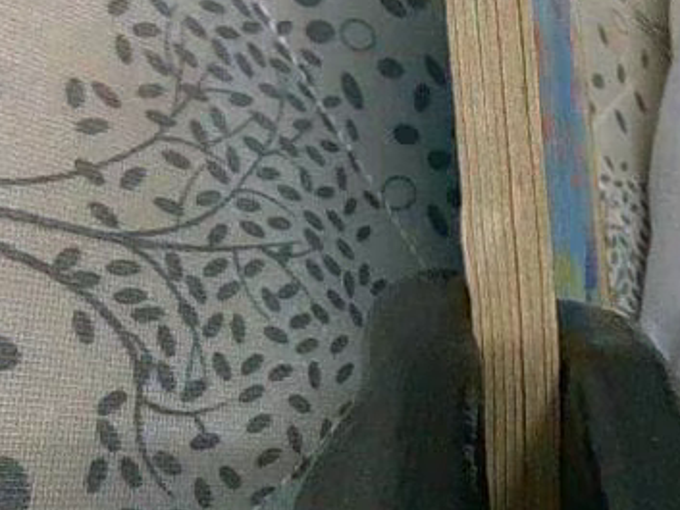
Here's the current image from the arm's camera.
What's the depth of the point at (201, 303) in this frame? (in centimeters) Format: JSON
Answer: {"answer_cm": 11.4}
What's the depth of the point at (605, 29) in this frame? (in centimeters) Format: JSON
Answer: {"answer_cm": 22.4}
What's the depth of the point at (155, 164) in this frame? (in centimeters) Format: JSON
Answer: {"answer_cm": 11.6}
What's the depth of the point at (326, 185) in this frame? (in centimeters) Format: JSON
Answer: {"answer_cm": 13.4}
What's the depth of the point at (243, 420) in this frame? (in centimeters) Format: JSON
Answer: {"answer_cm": 11.3}
